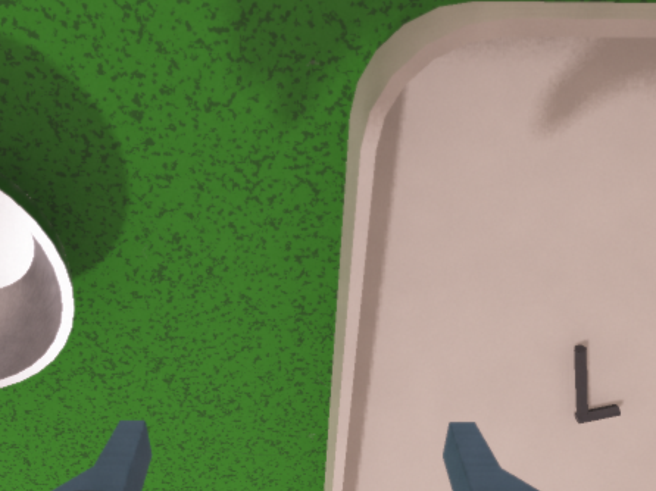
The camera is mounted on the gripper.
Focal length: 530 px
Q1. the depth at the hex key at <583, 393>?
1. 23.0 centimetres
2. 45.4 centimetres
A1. 1

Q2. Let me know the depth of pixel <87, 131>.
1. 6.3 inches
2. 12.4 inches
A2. 1

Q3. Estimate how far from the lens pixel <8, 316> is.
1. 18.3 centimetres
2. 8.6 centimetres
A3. 1

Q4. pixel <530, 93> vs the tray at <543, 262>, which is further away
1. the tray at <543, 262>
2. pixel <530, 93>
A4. 1

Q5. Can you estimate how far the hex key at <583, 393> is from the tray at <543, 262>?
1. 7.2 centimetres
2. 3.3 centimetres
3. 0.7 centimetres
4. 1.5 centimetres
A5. 1

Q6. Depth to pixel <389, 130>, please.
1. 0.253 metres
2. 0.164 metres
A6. 2

